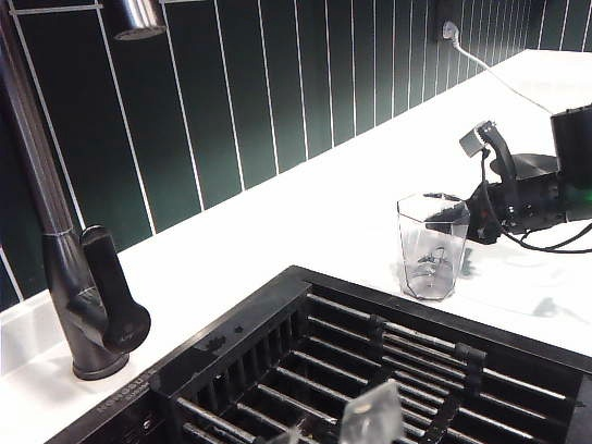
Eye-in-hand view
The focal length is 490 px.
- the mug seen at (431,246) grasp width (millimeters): 68
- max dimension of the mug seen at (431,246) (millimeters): 119
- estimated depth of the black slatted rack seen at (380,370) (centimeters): 54.9
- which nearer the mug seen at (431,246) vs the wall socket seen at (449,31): mug
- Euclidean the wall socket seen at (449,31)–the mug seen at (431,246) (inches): 31.1
